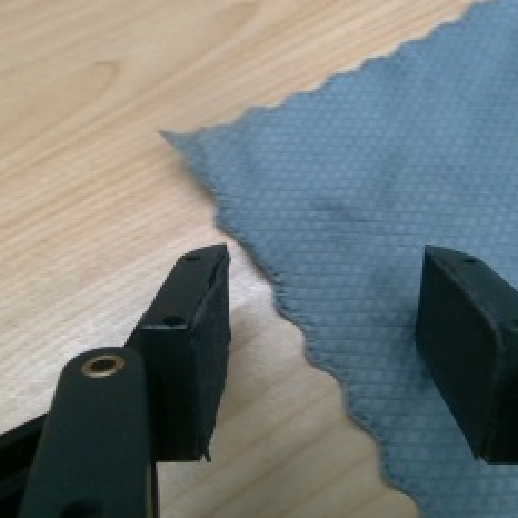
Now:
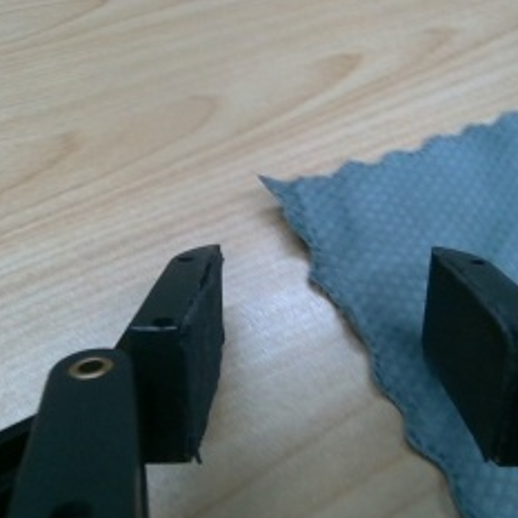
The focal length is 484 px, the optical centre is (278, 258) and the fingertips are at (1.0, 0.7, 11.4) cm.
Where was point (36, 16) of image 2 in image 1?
out of view
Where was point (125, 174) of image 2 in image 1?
[36, 145]
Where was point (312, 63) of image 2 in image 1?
[210, 15]
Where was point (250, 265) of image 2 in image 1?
[156, 215]
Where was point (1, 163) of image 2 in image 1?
out of view
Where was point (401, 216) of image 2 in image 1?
[302, 154]
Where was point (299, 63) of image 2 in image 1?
[197, 17]
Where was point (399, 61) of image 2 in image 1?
[295, 3]
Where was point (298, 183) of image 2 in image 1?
[200, 134]
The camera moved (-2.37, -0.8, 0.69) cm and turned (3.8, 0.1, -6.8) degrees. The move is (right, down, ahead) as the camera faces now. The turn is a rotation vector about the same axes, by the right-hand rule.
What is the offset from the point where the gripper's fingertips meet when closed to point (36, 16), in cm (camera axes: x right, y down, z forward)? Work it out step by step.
Same point in image 1: out of view, so can't triangulate
Depth ≈ 16.6 cm
Right of the camera = (x − centre x) × depth / focal length = (36 − 278) × 16.6 / 484 = -8.3 cm
Down from the camera = (y − centre y) × depth / focal length = (16 − 258) × 16.6 / 484 = -8.3 cm
Offset = (right, down, depth) − fingertips = (-8.3, -8.3, 16.6) − (1.0, 0.7, 11.4) = (-9.3, -9.0, 5.2) cm
Would closing now pinch that exact spot? no
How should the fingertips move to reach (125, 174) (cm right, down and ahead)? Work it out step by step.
Same point in image 1: (36, 145)
Lens distortion: small
Without the rotation = (36, 145) rotated by (-3.8, -0.1, 6.8) degrees = (52, 151)
Parallax in x = 52 − 125 = -73 px
Pixels from centre = 52 − 278 = -226 px
Depth = (focal length × move right − pixels from centre × move ahead) / parallax = (484 × (-2.37) − (-226) × 0.69) / (-73) = (-1147.08 − (-155.94)) / (-73) = -991.14 / (-73) = 13.6 cm
Right of the camera = (x − centre x) × depth / focal length = (125 − 278) × 13.6 / 484 = -4.3 cm
Down from the camera = (y − centre y) × depth / focal length = (174 − 258) × 13.6 / 484 = -2.4 cm
Offset = (right, down, depth) − fingertips = (-4.3, -2.4, 13.6) − (1.0, 0.7, 11.4) = (-5.3, -3.1, 2.2) cm
Would closing now pinch that exact spot? no
